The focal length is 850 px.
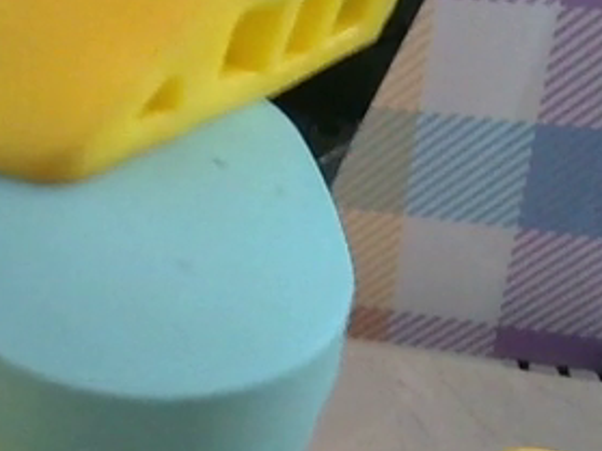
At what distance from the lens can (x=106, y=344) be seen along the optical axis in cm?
6.4

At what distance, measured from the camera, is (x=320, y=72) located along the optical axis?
143mm

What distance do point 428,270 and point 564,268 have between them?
0.105 meters

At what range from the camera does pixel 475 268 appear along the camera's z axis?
2.338 ft

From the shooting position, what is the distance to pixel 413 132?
0.673 m

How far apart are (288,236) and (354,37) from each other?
0.042 metres

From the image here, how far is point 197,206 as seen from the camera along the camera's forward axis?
0.261ft

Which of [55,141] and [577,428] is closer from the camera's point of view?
[55,141]

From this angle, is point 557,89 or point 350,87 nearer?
point 350,87

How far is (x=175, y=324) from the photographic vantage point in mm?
68

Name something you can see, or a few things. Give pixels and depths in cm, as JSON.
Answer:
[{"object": "light-blue charging case", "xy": [134, 335], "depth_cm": 6.6}]

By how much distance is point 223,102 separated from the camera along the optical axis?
92 millimetres

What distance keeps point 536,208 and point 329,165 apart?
1.875 ft

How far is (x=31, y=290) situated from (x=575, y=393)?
613mm

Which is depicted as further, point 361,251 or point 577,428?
point 361,251

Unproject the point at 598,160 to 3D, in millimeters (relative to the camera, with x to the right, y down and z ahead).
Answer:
(223, -50, 668)

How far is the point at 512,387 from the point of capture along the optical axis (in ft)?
2.060

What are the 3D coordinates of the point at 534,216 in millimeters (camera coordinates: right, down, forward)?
(180, -8, 691)
